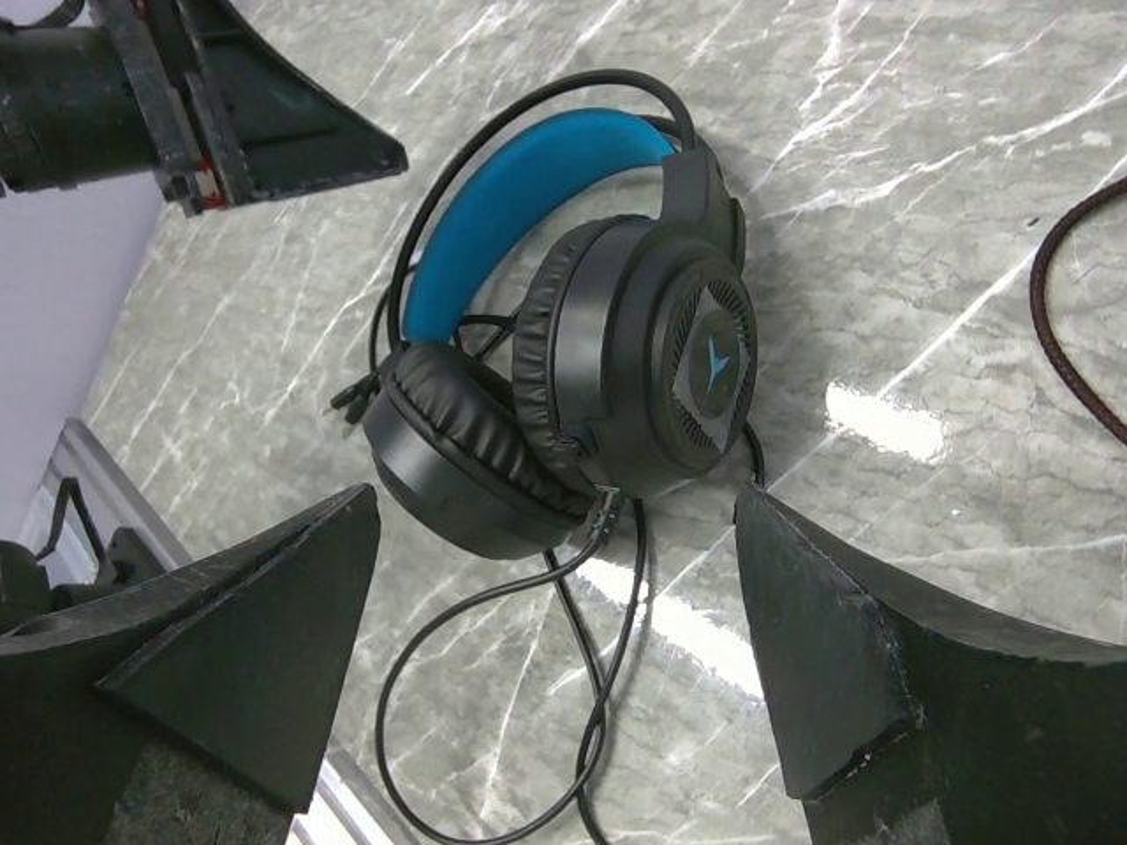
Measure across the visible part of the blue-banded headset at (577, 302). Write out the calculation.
Real size: about 16.2 cm
Opposite edges: (372, 403), (744, 222)
Size in pixels = sqrt((744 - 372)^2 + (403 - 222)^2) = 414 px
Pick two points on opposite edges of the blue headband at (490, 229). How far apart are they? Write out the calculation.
Real size: about 14.0 cm
Opposite edges: (407, 300), (628, 114)
Size in pixels = sqrt((628 - 407)^2 + (300 - 114)^2) = 289 px
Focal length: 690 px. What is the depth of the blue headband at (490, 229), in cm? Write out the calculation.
Distance = focal length * real size / size in pixels = 690 * 14.0 / 289 = 33.4 cm
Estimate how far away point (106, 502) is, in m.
0.598
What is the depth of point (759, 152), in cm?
30.6
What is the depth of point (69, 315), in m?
0.647
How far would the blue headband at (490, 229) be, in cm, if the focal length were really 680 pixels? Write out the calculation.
Distance = focal length * real size / size in pixels = 680 * 14.0 / 289 = 32.9 cm
